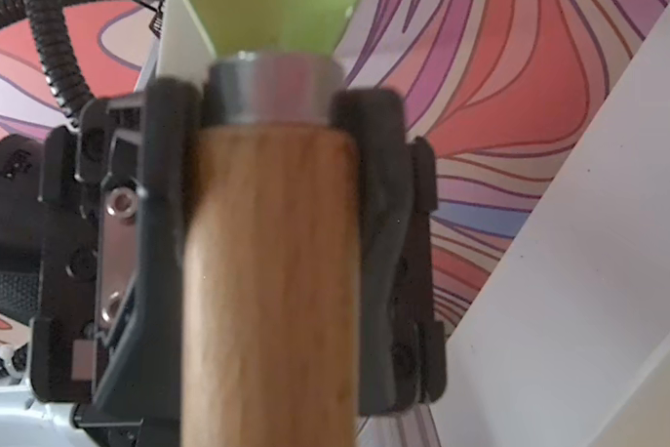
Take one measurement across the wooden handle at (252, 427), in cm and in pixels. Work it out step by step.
Physical span ≈ 2.1 cm
Edges: (180, 427), (355, 429)
Span in pixels = √((355 − 180)² + (429 − 427)²) = 175 px
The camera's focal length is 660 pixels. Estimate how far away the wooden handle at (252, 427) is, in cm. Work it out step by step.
Distance from the camera = focal length × physical span ÷ span in pixels = 660 × 2.1 ÷ 175 = 7.9 cm
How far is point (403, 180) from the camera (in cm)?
8.8
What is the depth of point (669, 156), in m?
0.462
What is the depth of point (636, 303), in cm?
43.3
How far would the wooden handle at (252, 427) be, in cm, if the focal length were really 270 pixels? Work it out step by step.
Distance from the camera = focal length × physical span ÷ span in pixels = 270 × 2.1 ÷ 175 = 3.2 cm
